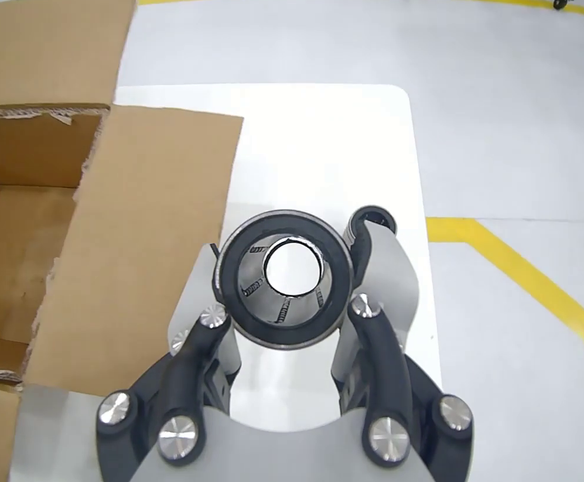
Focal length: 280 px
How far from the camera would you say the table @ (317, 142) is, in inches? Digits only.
16.4

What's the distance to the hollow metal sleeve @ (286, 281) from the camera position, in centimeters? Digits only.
35.0

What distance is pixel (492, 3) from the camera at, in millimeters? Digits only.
1479

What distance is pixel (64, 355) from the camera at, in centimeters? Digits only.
18.1

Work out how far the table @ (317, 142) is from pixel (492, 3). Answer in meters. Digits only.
1.982

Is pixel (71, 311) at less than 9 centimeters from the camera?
nope

